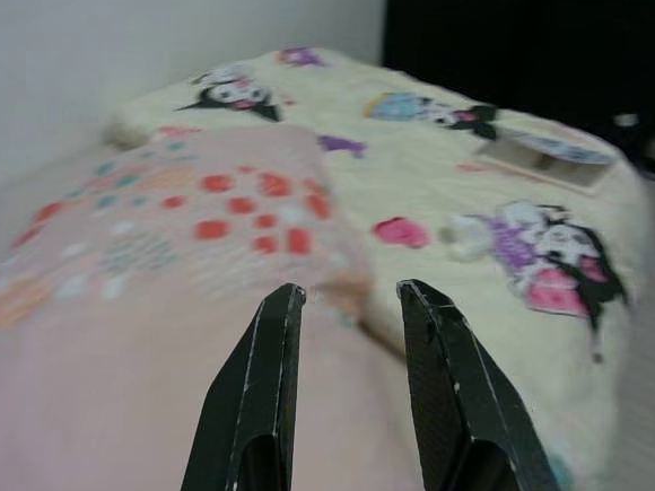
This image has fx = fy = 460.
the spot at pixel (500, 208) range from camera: 26.9 in.
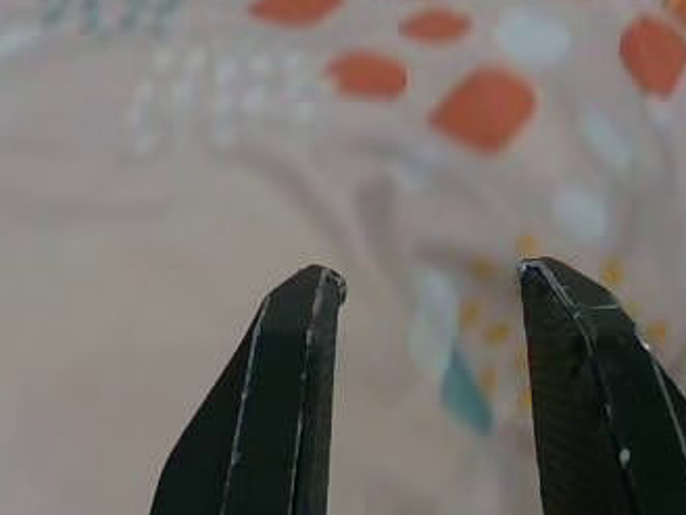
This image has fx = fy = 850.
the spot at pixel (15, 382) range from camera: 7.5 in.
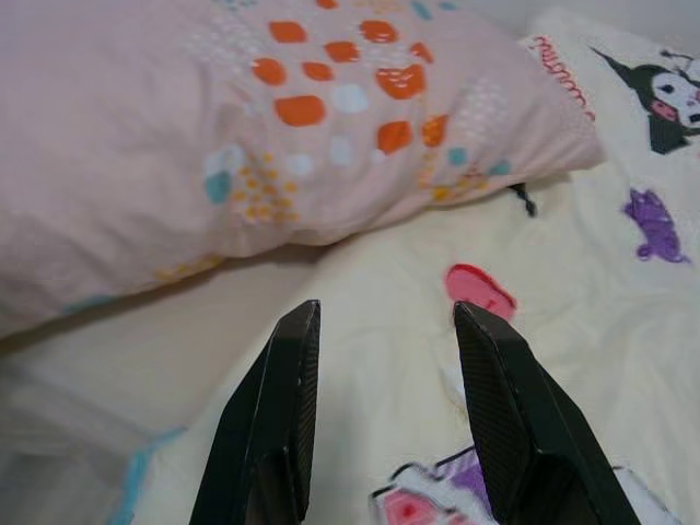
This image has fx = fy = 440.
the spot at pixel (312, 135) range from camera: 12.6 in.
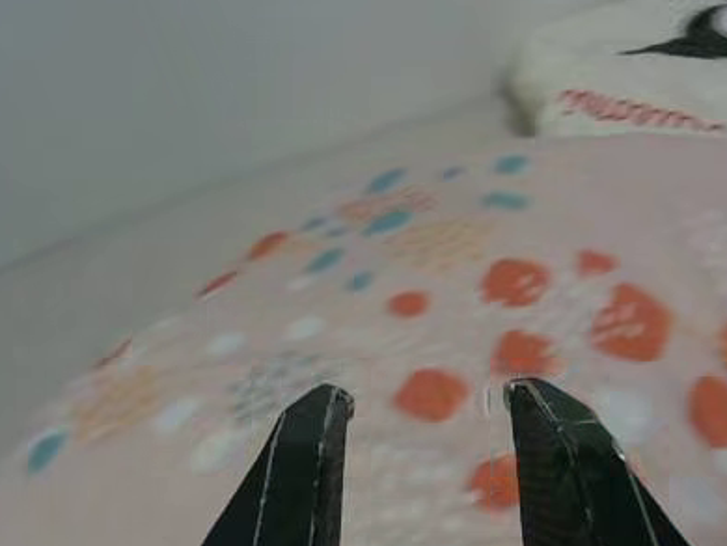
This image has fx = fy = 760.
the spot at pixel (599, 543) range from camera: 2.9 in.
